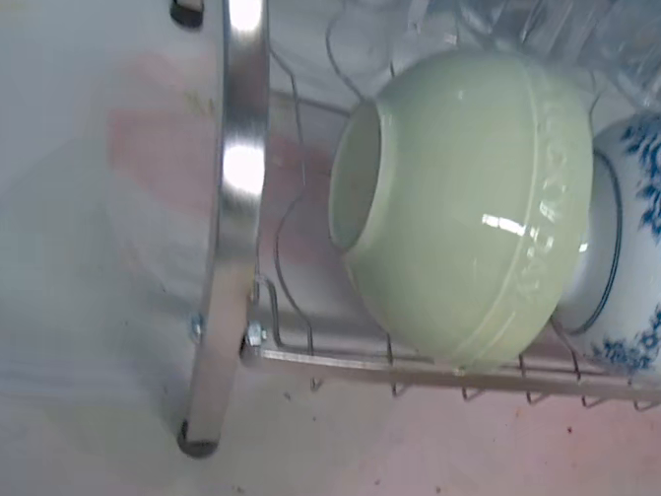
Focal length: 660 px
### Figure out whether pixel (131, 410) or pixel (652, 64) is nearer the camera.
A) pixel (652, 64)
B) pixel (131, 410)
B

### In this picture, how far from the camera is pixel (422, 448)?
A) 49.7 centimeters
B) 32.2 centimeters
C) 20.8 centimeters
B

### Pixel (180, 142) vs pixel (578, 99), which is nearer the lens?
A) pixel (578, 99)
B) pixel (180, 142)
A

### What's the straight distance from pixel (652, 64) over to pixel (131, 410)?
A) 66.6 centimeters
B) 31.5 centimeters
B

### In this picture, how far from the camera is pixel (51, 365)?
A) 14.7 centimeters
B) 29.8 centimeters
B

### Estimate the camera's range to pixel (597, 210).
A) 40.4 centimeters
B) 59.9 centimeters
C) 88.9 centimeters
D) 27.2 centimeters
D

